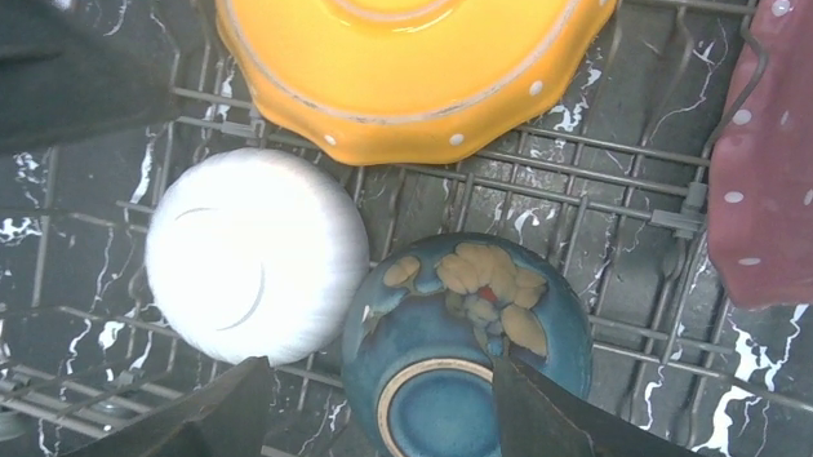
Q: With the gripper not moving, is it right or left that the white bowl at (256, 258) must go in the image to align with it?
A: right
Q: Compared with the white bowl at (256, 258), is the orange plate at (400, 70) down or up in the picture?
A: up
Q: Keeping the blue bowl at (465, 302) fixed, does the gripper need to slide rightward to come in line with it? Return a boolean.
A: true
